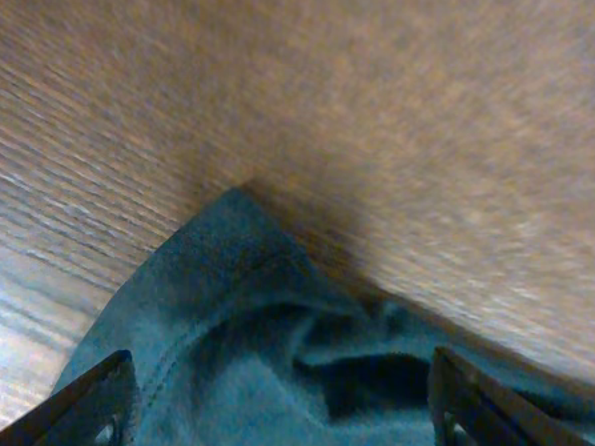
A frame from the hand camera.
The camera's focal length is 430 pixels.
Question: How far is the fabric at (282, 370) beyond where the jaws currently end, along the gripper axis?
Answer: Around 0.017m.

